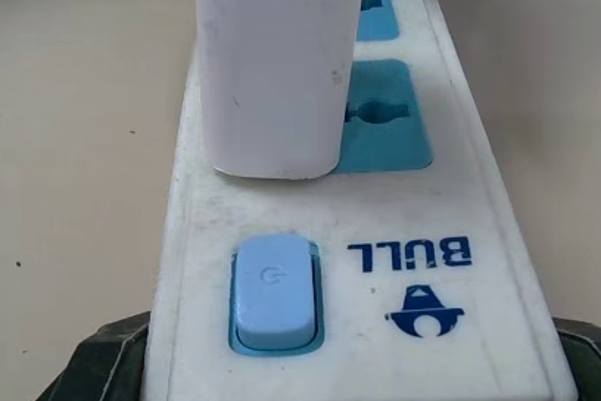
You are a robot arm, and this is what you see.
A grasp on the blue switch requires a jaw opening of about one centimetre.
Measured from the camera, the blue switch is eight centimetres away.
